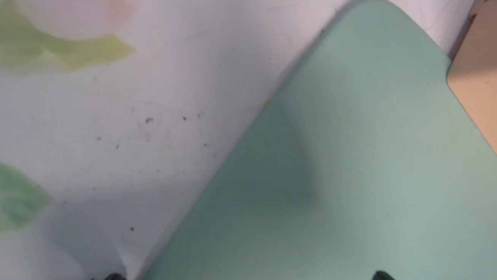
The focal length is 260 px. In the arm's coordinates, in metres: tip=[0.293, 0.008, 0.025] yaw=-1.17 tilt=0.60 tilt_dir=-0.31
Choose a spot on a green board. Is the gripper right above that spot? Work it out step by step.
Green board: pixel (363, 181)
Spot straight below the gripper: (235, 244)
Error right in the picture: about 0.073 m
Error up in the picture: about 0.019 m
Picture right, in the arm's axes = (cos(yaw), sin(yaw)) = (cos(-1.17), sin(-1.17)) = (0.390, -0.921)
Picture up, in the arm's axes = (-sin(yaw), cos(yaw)) = (0.921, 0.390)
Move = error right * picture right + error up * picture up = 0.073 * (0.390, -0.921) + 0.019 * (0.921, 0.390) = (0.046, -0.060) m
Target = tip + move = (0.293, 0.008) + (0.046, -0.060) = (0.339, -0.052) m
Length of the move = sqrt(0.046^2 + (-0.060)^2) = 0.076 m
Lined up (within 0.02 m)? 0.076 >= 0.02, so no
